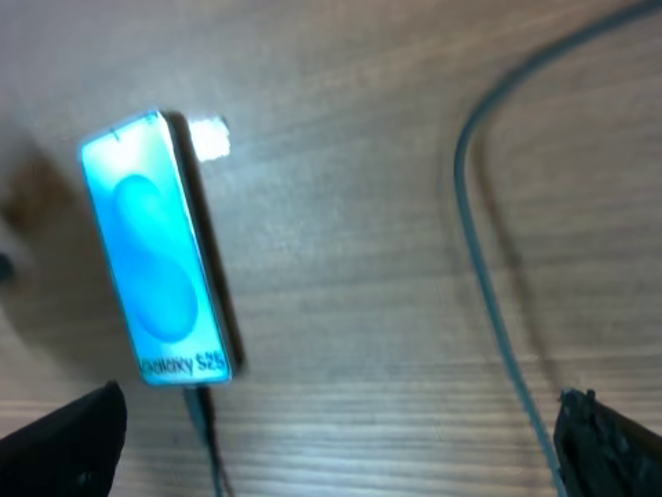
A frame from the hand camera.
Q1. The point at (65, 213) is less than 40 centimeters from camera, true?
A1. Yes.

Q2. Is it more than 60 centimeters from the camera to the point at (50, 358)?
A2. No.

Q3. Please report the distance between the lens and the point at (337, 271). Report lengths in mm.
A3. 211 millimeters.

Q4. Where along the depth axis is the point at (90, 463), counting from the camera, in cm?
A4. 8.4 centimeters.

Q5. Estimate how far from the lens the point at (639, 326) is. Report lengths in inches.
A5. 6.5 inches.

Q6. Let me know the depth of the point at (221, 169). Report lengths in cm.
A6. 22.7 centimeters.

